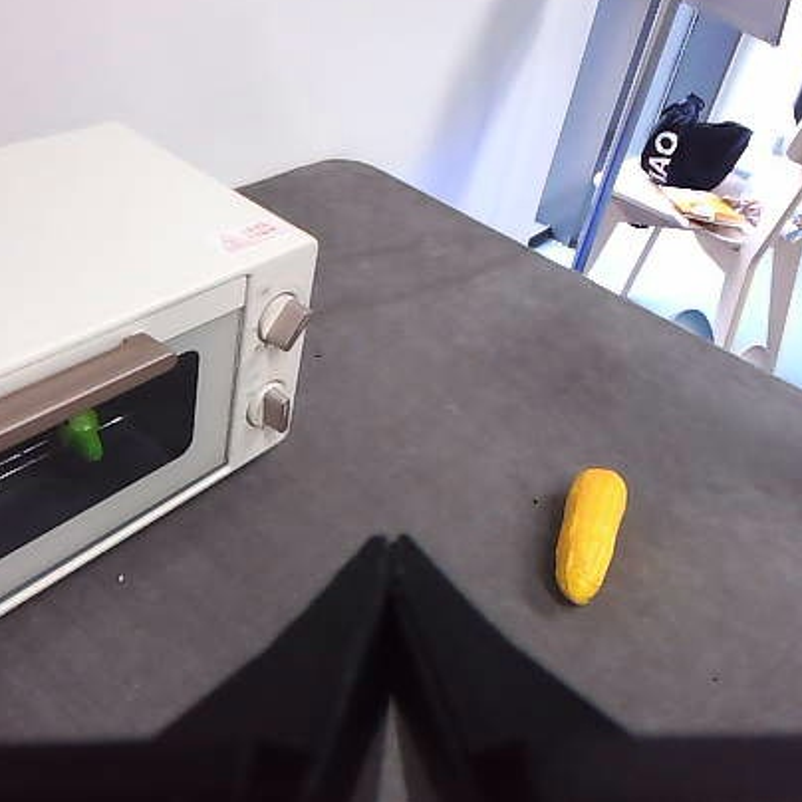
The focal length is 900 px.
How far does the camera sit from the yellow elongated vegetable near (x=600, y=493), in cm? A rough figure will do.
70 centimeters.

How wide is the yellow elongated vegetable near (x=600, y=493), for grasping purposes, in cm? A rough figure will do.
4 centimeters.

